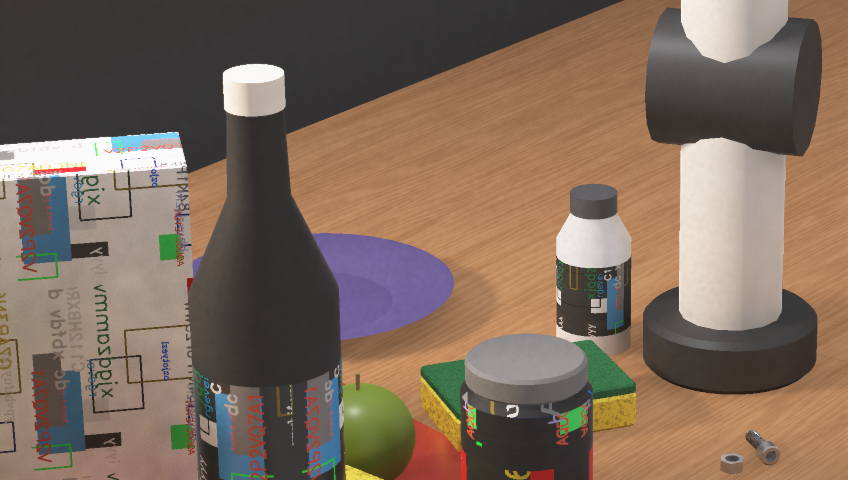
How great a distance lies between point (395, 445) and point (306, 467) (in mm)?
183

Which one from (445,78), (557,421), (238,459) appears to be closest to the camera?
(238,459)

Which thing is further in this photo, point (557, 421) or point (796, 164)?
point (796, 164)

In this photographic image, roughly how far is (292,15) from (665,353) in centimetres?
75.0

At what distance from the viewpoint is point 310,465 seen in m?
1.407

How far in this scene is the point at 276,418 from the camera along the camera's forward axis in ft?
4.561

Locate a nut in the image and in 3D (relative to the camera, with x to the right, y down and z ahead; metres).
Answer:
(732, 463), at (0.179, 0.130, 1.619)

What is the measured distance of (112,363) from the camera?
1.526 m

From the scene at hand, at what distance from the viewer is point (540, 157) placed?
2.135 meters

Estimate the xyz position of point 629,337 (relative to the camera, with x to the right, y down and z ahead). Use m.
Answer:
(0.132, 0.063, 1.793)

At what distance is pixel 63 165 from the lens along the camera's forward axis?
4.910ft

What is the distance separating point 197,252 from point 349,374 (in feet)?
0.796

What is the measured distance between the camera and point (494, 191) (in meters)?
2.068

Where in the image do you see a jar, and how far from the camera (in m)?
[526, 410], 1.493 m

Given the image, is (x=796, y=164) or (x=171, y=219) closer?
(x=171, y=219)

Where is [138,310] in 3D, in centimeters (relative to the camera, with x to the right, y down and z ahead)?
(-15.5, 3.8, 151.7)

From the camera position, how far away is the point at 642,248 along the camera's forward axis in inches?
76.96

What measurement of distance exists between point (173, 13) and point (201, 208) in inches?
10.94

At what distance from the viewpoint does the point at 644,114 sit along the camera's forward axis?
2.224 metres
